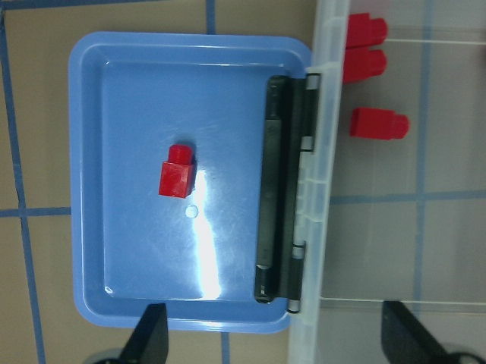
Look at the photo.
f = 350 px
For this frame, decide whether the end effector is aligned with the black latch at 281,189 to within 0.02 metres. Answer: No.
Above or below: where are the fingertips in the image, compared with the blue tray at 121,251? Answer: The fingertips appear below the blue tray at 121,251 in the image.
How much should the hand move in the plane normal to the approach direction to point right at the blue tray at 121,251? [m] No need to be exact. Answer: It's 0.16 metres to the left and 0.05 metres down in the gripper's frame.
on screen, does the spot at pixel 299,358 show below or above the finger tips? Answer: The spot at pixel 299,358 appears below the finger tips in the picture.
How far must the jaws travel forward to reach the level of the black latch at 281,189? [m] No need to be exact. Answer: Roughly 0.11 metres.
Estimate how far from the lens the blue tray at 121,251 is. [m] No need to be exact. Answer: Somewhere near 0.42 metres.
